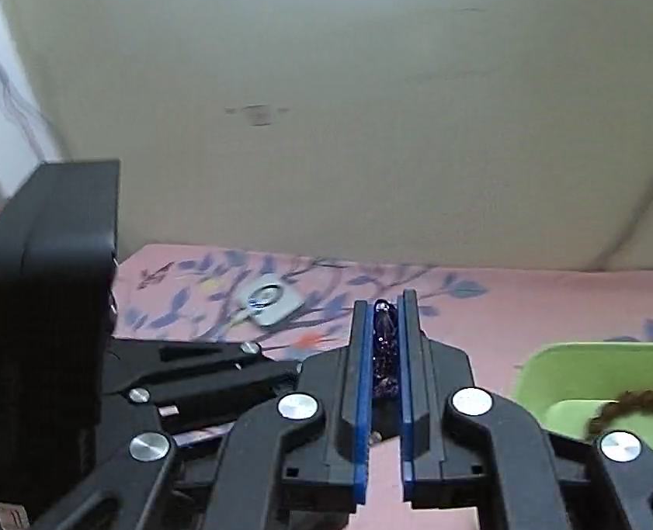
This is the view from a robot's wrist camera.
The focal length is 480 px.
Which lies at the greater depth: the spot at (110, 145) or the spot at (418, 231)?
The spot at (110, 145)
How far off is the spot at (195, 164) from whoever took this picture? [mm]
646 mm
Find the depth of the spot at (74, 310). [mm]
75 mm
